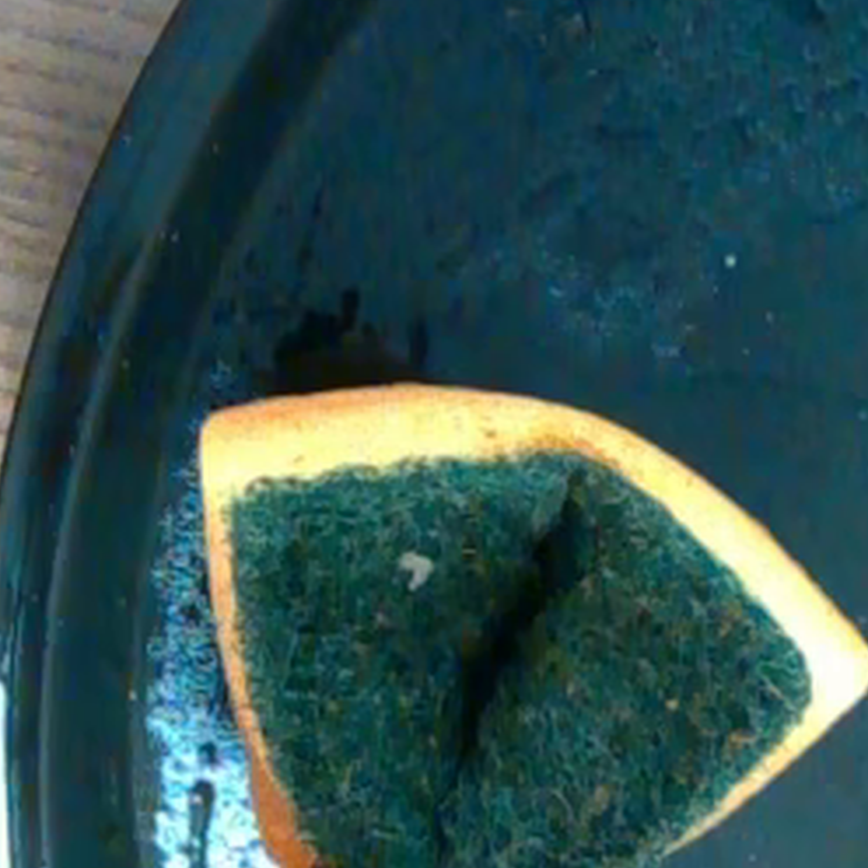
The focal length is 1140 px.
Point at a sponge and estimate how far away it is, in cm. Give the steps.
Position in the image: (547, 659)
Edge pixels: (201, 449), (645, 865)
Size in pixels = √((645 - 201)² + (865 - 449)²) = 608 px
Actual size ≈ 4.9 cm
Distance from the camera = focal length · actual size / size in pixels = 1140 · 4.9 / 608 = 9.2 cm
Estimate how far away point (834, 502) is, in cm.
16.2
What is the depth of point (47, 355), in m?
0.12
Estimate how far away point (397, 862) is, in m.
0.08
